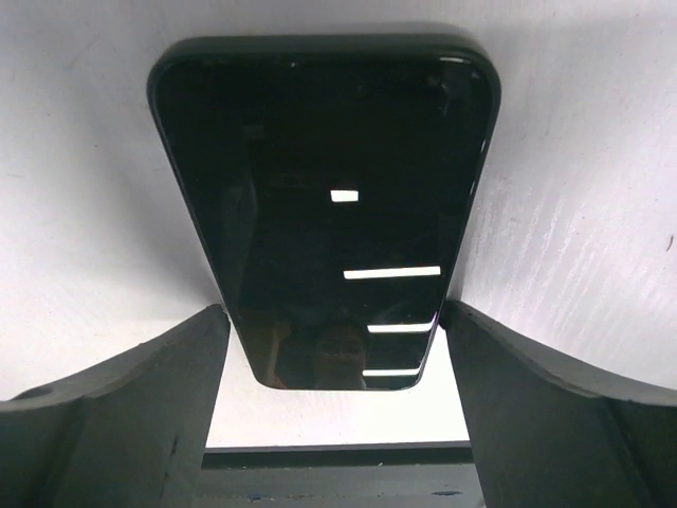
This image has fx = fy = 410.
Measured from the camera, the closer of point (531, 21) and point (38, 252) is point (531, 21).
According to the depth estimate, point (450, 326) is 5.5 in from the camera.
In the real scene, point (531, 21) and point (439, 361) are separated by 5.2 in, point to point.
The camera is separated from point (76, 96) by 3.6 in.
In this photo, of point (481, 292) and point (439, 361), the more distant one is point (439, 361).
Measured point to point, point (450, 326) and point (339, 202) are 2.6 in apart.
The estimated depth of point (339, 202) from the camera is 4.1 in.
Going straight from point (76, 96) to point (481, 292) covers 5.0 in.
